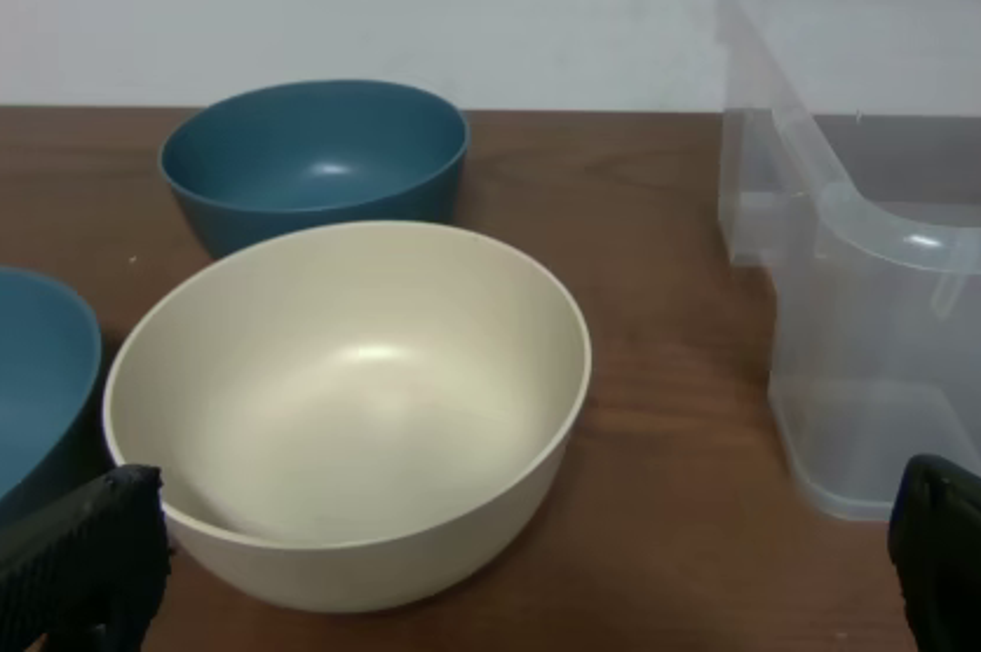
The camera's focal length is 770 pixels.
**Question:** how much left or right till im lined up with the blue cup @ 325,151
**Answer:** 12.3 cm to the left.

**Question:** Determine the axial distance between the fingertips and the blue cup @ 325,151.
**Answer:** ~39.5 cm.

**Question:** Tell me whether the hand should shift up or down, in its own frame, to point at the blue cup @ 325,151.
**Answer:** Down.

